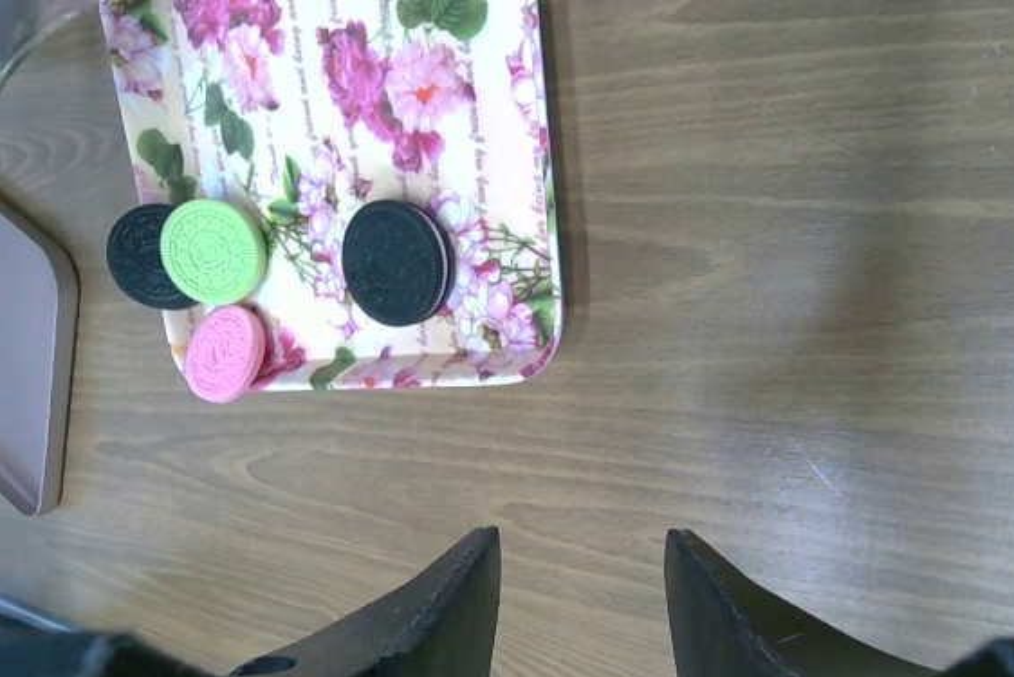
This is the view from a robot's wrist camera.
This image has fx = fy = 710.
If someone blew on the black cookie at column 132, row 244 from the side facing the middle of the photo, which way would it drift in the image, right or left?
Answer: Left.
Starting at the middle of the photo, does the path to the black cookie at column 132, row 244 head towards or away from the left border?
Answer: Towards.
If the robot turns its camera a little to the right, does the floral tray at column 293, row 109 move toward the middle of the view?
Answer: No.
